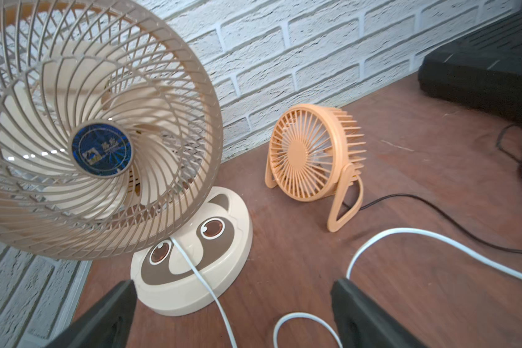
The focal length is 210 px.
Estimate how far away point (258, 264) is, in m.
0.288
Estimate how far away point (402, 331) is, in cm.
6.3
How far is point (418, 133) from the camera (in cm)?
36.1
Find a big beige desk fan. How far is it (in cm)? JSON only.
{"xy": [77, 143], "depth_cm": 17.8}
